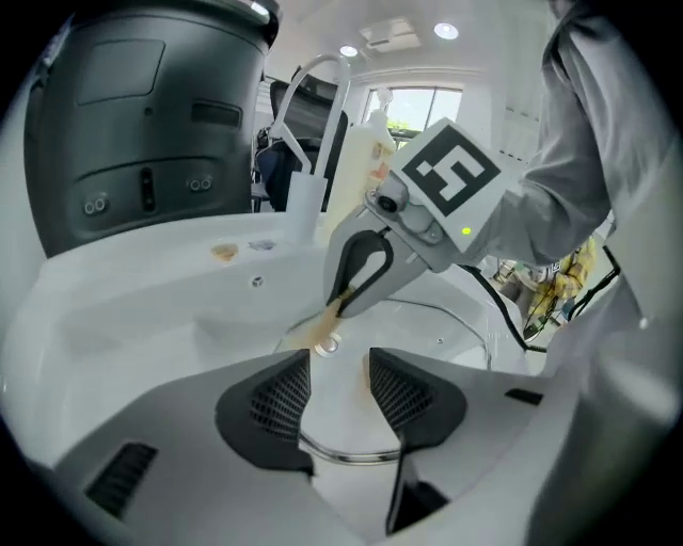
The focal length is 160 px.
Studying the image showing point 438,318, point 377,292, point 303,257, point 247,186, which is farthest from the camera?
point 247,186

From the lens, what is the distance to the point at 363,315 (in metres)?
0.368

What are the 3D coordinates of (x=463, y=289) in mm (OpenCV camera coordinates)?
(248, 36, 278)

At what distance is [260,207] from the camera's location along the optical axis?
2.904 feet

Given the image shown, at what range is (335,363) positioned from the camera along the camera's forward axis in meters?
0.267

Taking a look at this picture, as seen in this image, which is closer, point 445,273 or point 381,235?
point 381,235

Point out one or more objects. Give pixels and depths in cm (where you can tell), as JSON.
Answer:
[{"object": "curved faucet", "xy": [315, 97]}, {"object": "soap bottle", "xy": [358, 161], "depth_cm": 25.5}]

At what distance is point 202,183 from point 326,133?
0.302 meters

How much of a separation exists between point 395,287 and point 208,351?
0.221 meters

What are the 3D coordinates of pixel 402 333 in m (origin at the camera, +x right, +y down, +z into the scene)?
(0.132, 0.132, 0.319)

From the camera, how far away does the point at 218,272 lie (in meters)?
0.171

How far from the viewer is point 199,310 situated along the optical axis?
0.162m

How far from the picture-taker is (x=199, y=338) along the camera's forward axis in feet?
0.474

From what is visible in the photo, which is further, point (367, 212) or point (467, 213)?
point (367, 212)

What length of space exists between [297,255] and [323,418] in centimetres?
23.9

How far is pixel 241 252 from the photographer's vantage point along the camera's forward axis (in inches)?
8.15

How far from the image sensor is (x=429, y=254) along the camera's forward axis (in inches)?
5.02

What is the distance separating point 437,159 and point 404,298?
0.305 m
